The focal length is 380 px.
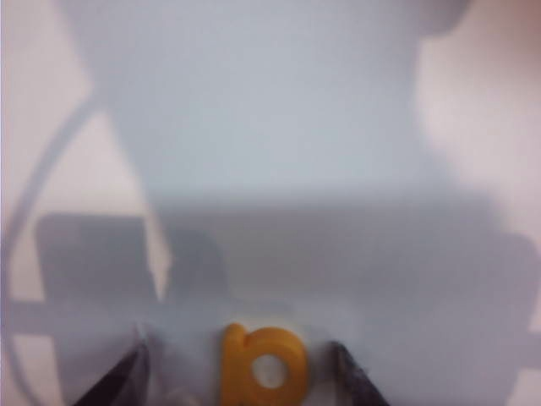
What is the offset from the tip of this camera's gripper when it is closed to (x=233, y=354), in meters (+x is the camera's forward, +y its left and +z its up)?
(0.004, 0.002, -0.003)

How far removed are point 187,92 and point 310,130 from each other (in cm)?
3.0

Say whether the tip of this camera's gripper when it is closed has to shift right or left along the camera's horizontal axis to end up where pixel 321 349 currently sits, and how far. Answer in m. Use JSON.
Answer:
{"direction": "right", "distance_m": 0.022}

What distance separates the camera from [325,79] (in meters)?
0.09

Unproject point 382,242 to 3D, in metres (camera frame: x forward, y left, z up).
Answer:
(0.096, -0.027, -0.010)

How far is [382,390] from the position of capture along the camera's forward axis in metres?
0.11

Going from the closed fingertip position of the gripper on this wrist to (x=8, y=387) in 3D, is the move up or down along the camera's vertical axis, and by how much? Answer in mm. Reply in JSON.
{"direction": "down", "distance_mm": 20}

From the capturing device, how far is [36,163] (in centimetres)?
9.7

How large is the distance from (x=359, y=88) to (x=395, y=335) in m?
0.06

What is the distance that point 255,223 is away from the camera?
0.10m

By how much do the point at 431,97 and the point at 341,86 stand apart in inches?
0.79

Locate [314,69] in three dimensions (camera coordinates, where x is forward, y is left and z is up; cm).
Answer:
(8.6, -0.9, 2.9)

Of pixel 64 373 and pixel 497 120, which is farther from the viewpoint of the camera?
pixel 64 373

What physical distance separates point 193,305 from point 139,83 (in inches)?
2.29

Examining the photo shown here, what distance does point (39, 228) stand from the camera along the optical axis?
10.1 centimetres

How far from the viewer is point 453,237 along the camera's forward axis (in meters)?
0.09

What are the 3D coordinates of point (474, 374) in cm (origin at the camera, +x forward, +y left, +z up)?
(10.4, -5.4, -4.6)

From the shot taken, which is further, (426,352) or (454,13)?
(426,352)

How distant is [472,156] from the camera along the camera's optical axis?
8.8cm

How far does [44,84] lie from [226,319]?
0.07 metres

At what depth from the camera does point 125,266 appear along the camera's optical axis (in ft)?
0.34

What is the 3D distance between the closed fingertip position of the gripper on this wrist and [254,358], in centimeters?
0.6

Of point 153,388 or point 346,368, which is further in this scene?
point 153,388

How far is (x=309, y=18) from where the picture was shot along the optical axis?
0.08 meters
